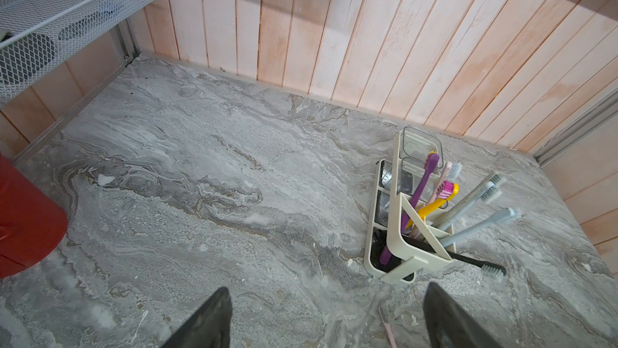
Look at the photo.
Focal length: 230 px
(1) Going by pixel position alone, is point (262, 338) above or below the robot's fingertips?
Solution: below
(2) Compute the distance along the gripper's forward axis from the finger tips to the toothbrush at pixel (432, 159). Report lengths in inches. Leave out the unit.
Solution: 8.1
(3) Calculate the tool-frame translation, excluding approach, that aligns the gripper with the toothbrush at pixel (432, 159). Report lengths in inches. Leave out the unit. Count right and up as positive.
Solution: [+5.3, -1.8]
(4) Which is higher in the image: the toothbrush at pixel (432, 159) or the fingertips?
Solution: the toothbrush at pixel (432, 159)
